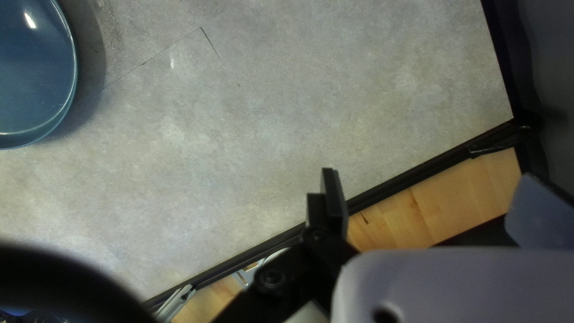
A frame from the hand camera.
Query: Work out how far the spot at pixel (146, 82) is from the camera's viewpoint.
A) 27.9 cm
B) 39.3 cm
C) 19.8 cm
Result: B) 39.3 cm
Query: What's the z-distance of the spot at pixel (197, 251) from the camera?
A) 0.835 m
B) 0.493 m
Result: B) 0.493 m
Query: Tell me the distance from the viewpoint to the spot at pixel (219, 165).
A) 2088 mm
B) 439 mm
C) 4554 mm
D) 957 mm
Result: B) 439 mm
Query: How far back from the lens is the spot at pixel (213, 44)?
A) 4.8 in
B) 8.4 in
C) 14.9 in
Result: C) 14.9 in
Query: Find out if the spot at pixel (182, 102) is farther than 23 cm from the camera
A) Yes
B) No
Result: A) Yes
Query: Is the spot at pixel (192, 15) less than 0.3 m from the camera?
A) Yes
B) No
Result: B) No
